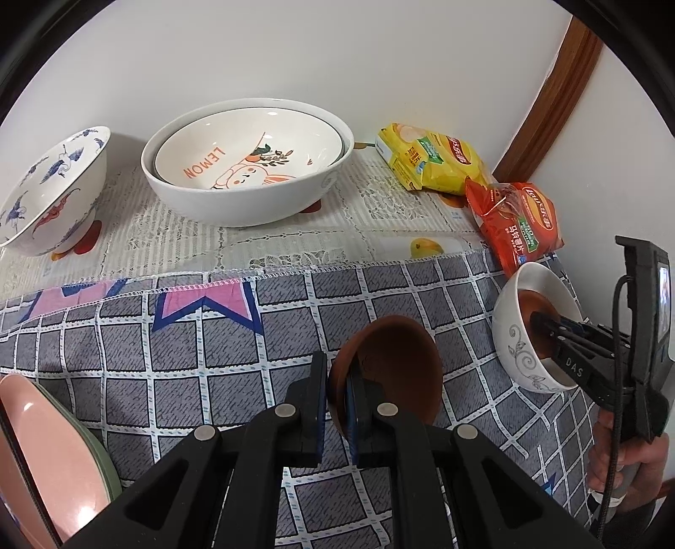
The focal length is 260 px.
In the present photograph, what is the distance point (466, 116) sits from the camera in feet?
1.091

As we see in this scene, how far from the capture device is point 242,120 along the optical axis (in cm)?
24.1

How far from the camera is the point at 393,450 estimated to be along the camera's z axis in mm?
64

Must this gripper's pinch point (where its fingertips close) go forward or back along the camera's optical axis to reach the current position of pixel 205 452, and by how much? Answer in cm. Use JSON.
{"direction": "back", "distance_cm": 7.5}

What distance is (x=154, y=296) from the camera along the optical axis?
0.156m

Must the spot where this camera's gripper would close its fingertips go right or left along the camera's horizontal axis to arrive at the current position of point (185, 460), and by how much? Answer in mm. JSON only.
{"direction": "left", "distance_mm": 40}

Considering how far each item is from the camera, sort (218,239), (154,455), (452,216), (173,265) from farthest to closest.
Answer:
(452,216) > (218,239) > (173,265) > (154,455)

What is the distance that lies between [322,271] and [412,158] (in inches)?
7.40

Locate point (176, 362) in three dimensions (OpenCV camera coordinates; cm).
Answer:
(-10.7, 4.7, 14.9)

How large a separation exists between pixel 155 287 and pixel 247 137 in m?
0.205

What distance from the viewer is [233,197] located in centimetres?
15.2

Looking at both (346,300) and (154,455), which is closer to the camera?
(154,455)

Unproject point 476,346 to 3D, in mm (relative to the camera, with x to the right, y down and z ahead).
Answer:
(126, 47, 201)

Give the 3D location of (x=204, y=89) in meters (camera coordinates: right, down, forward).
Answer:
(-0.152, -0.241, 0.207)

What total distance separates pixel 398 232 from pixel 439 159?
121mm

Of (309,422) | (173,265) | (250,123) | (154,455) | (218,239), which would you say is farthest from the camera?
(250,123)

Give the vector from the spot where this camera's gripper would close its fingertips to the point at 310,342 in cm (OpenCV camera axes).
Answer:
(-1.5, -0.1, 4.4)

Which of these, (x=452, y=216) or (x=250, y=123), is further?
(x=452, y=216)

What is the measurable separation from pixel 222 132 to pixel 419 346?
0.966 ft

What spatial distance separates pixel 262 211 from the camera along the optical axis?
0.589ft

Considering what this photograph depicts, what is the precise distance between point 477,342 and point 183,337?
238 millimetres

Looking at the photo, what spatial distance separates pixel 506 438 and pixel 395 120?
0.423 metres

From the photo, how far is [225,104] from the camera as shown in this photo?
22.6 cm

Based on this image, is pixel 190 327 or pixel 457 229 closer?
pixel 190 327

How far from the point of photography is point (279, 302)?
182 millimetres

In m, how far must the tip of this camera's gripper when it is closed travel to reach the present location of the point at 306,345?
0.047

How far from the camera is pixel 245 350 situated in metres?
0.164
